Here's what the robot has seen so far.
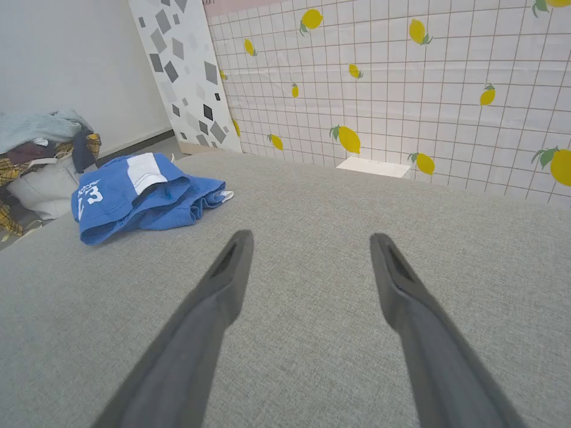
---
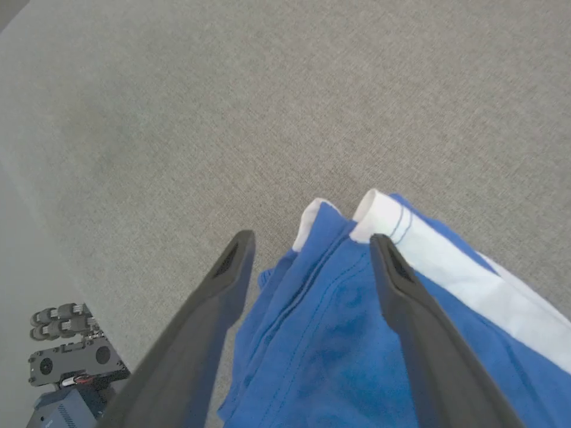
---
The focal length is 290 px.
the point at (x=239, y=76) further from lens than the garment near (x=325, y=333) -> yep
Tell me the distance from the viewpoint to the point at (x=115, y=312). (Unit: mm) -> 225
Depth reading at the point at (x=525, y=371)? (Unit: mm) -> 129
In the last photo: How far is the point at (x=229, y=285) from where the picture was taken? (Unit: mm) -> 83
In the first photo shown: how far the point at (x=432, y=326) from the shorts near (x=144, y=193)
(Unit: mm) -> 378
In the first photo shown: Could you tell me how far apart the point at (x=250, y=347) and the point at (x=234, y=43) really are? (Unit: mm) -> 1115
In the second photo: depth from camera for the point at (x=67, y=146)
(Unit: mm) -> 271
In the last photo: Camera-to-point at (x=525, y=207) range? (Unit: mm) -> 163
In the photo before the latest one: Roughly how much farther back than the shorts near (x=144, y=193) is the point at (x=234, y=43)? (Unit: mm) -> 681
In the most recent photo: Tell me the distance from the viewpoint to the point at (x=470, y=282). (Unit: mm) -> 133
